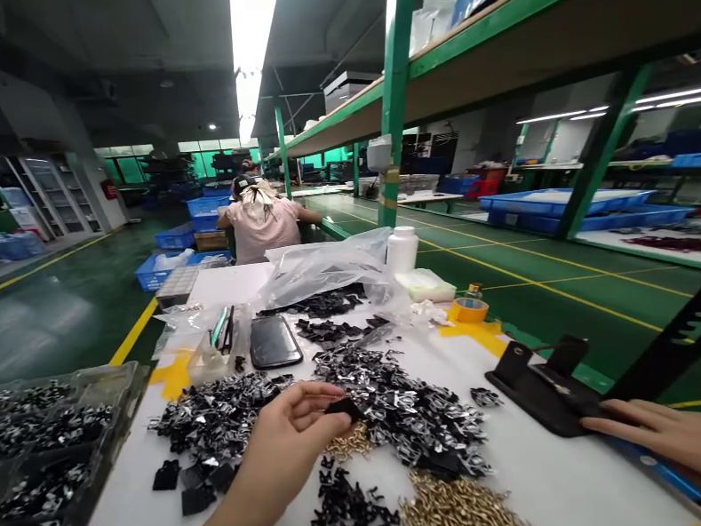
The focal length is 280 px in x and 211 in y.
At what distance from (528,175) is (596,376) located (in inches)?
268.20

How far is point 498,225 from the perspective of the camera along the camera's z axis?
4.876 feet

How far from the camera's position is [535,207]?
1378mm

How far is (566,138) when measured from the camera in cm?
634.6

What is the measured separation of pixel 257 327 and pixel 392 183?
2.039ft

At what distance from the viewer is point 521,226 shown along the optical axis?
142.6 cm

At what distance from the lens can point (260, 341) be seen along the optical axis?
558mm

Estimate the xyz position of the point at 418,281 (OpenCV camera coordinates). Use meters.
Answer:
(0.143, 0.057, 0.695)

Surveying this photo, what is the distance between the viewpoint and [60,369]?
3.798ft

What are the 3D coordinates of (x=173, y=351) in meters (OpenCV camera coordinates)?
(-0.316, 0.211, 0.439)

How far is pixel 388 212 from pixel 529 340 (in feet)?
1.719

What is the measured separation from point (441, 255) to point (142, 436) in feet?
3.643

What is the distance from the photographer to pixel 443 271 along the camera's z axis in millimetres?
1176

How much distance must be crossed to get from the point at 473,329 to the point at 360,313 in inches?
7.95

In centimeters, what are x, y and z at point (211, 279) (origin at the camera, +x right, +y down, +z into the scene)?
(-42.3, 6.6, 78.3)

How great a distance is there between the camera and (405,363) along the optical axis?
452 millimetres

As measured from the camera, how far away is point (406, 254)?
28.60 inches
